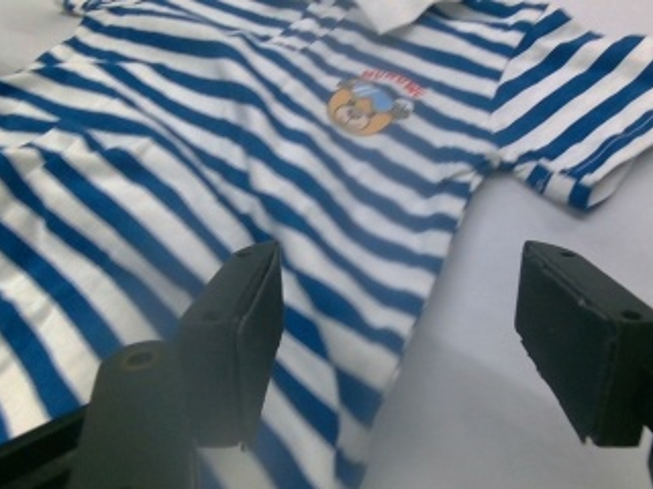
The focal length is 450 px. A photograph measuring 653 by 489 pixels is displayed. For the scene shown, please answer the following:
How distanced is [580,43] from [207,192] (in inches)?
7.66

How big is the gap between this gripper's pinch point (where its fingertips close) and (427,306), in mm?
40

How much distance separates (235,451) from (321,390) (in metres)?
0.03

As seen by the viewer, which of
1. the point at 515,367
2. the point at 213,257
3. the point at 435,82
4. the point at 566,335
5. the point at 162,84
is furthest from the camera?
the point at 162,84

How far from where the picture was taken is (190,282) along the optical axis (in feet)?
0.55

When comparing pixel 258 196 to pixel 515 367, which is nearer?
pixel 515 367

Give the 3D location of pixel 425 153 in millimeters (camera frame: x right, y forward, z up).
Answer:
(42, 185, 38)

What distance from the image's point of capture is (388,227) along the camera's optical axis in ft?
0.54

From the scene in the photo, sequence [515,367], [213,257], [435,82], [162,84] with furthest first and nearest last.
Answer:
[162,84] > [435,82] > [213,257] > [515,367]

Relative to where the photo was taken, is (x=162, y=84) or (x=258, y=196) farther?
(x=162, y=84)

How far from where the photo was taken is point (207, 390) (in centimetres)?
6.9

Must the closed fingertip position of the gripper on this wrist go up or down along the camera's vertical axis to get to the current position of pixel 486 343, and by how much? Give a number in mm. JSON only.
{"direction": "down", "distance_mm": 25}

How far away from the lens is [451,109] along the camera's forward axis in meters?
0.20

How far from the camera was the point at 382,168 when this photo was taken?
184 mm

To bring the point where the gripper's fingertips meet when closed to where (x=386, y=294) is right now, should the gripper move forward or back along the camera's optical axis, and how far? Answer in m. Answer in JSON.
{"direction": "forward", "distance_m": 0.039}

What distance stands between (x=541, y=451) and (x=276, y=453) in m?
0.07

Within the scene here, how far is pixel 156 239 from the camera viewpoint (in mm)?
181

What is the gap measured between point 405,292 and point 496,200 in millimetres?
53

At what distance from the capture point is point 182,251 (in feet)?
0.57

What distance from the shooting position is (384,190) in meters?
0.18

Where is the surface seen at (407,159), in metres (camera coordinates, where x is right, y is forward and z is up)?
(0.034, 0.184, 0.036)

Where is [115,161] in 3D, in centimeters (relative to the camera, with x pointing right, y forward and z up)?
(-9.4, 20.6, 3.7)

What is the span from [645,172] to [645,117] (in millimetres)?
30

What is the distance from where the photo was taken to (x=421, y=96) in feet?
0.68

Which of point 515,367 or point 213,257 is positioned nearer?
point 515,367

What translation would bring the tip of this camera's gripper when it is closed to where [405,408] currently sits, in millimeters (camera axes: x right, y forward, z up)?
(5, 16, -42)

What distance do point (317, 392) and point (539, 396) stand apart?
65mm
